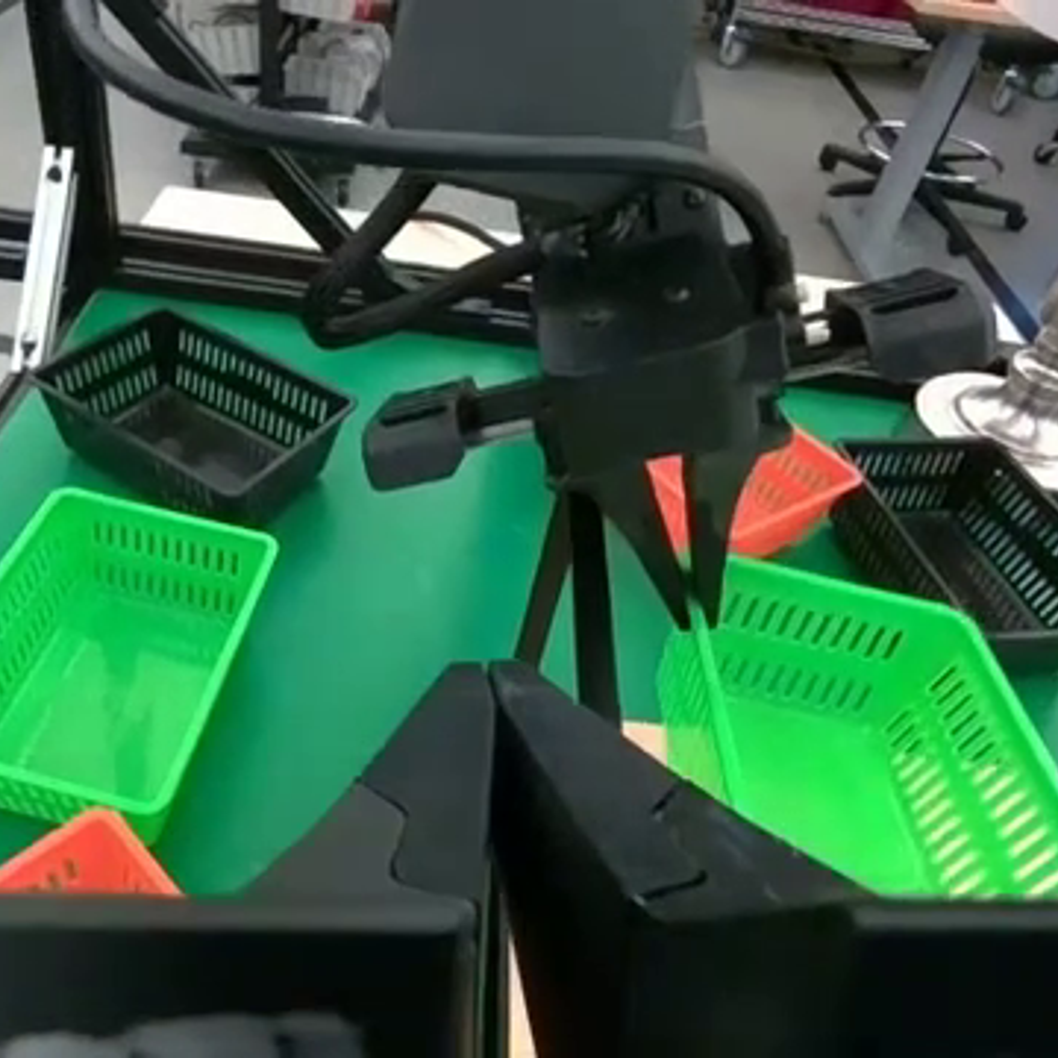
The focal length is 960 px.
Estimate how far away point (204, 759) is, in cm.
42.8
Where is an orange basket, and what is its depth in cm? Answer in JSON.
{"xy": [806, 474], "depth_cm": 54.7}
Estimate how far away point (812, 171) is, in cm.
341.9
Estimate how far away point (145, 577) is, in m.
0.478
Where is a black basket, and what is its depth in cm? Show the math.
Position in the image: (204, 424)
Edges: (68, 355), (311, 480)
Size in the image = sqrt((311 - 68)^2 + (480 - 355)^2) = 273 px
Real size ≈ 16.5 cm
Distance = focal length * real size / size in the image = 960 * 16.5 / 273 = 58.0 cm
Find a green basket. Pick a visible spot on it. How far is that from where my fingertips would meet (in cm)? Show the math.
Where the fingertips would meet: pixel (484, 699), depth ≈ 10.9 cm
Green basket: pixel (54, 706), depth ≈ 44.0 cm
Ahead = object depth - fingertip depth = 44.0 - 10.9 = 33.1 cm
Right of the fingertips ≈ -16.7 cm
Down from the fingertips ≈ 6.0 cm
Straight-line distance = sqrt(ahead^2 + right^2 + down^2) = sqrt(33.1^2 + (-16.7)^2 + 6.0^2) = 37.6 cm
